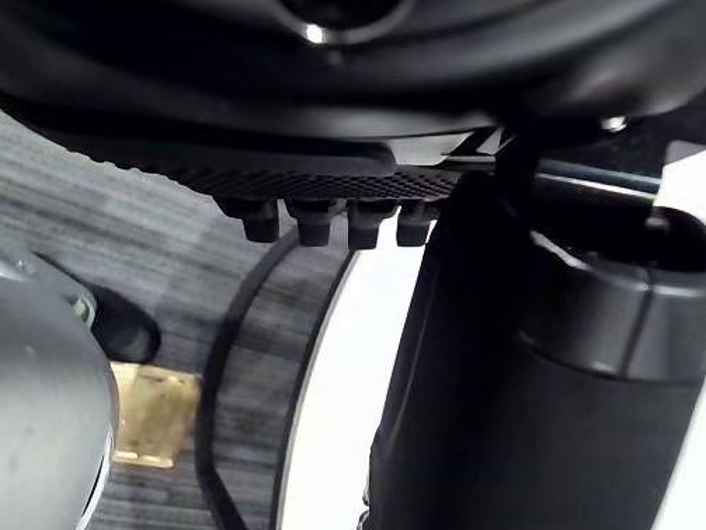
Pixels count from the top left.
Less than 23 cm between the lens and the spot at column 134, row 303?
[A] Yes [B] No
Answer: B
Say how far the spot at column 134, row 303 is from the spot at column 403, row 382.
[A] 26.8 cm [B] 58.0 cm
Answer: B
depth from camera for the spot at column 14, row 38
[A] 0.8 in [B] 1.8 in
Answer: B
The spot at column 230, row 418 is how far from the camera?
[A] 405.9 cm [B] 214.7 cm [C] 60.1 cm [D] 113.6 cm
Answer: C
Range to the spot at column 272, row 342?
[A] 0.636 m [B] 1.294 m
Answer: A
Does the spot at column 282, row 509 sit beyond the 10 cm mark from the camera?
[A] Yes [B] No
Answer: A
